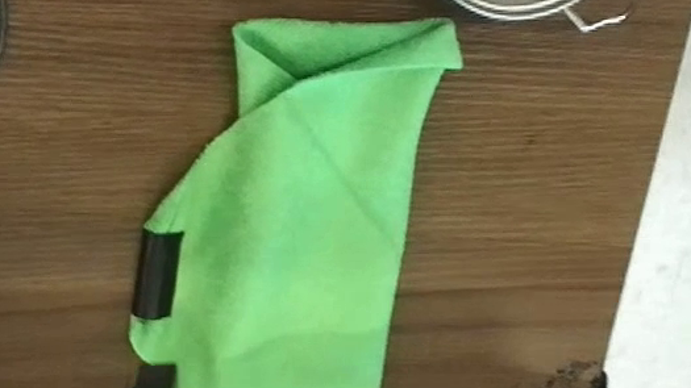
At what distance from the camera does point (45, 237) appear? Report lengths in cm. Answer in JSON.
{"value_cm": 45.8}
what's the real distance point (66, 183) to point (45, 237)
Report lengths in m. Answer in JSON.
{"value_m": 0.031}
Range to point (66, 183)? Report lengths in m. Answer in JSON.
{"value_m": 0.449}
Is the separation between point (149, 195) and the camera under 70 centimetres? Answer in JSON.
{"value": true}
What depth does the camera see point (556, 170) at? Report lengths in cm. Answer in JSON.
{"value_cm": 48.4}
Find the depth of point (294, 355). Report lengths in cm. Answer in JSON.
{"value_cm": 48.2}
